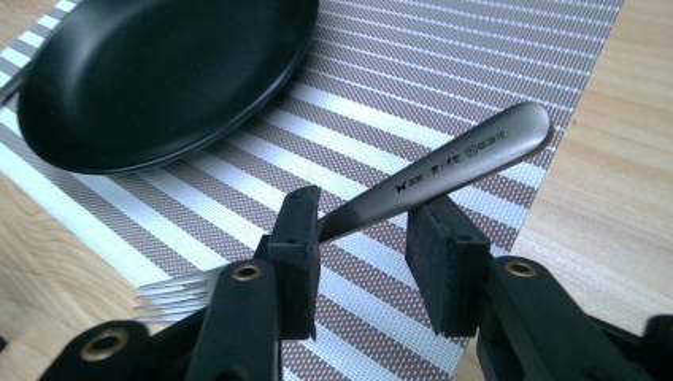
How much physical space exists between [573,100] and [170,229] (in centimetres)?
22.3

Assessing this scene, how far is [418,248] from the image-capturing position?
8.8 cm

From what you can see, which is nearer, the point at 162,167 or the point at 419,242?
the point at 419,242

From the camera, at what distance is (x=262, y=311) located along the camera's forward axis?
5.7 centimetres

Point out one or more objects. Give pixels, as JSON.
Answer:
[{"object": "matte steel fork", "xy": [443, 162]}]

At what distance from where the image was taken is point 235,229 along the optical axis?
18.2 centimetres

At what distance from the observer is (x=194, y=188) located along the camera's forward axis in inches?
7.86

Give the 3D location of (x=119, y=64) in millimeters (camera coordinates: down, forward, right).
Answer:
(-93, 253, -160)

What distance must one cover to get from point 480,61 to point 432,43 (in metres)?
0.031

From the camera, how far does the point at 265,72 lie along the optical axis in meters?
0.210

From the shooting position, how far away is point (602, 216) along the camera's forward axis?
0.480 ft

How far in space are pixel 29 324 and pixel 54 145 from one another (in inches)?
3.98

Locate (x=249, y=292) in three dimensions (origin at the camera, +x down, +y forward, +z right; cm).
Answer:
(1.8, 6.2, -1.5)

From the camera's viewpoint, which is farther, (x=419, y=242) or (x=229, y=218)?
(x=229, y=218)

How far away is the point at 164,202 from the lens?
0.655 ft

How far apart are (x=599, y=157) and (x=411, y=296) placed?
0.353ft

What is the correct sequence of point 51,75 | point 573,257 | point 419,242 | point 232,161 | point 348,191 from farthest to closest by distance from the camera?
1. point 51,75
2. point 232,161
3. point 348,191
4. point 573,257
5. point 419,242

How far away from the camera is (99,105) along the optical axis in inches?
9.22
